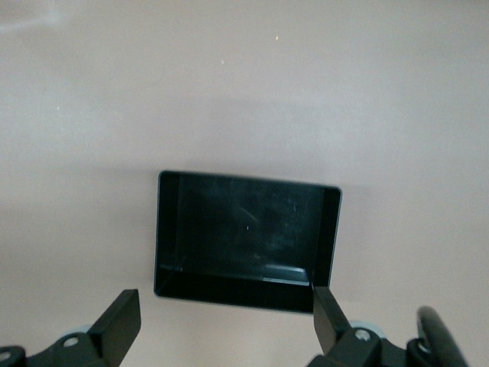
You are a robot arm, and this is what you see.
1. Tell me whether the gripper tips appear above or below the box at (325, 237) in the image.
below
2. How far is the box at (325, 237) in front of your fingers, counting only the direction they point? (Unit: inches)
15.9
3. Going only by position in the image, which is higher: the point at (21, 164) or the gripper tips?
the point at (21, 164)
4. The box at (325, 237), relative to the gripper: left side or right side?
right
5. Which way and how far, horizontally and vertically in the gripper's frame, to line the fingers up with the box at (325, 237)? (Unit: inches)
6.7 right, 3.6 down
